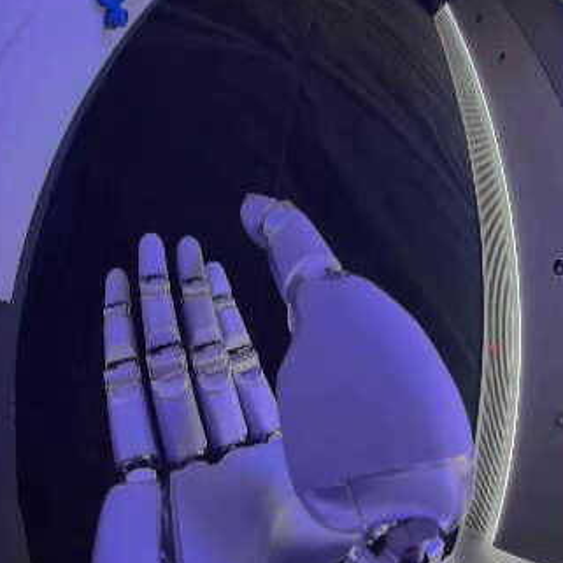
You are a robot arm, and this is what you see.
Is the spot at pixel (x=432, y=125) less than 83 cm away from where the picture was taken?
(A) No
(B) Yes
Answer: A
More than 200 cm between the camera and the spot at pixel (x=399, y=111)?
(A) No
(B) Yes
Answer: A
Measure how far the spot at pixel (x=399, y=111) and the spot at pixel (x=421, y=172) are from each other.
(A) 28.8 cm
(B) 53.7 cm
(C) 15.4 cm
Answer: A
From the viewpoint of this shot, is the spot at pixel (x=377, y=44) under 75 cm away?
(A) No
(B) Yes
Answer: A
i need the depth for the spot at pixel (x=365, y=109)
(A) 47.6 cm
(B) 92.4 cm
(C) 179.3 cm
(D) 24.5 cm
Answer: B
How far does the camera sit from the spot at pixel (x=421, y=172)?
(A) 105.2 cm
(B) 51.2 cm
Answer: A
What's the range from the camera to the spot at pixel (x=421, y=120)?
(A) 60.3 cm
(B) 214.9 cm
(C) 405.5 cm
(D) 113.8 cm
Answer: D
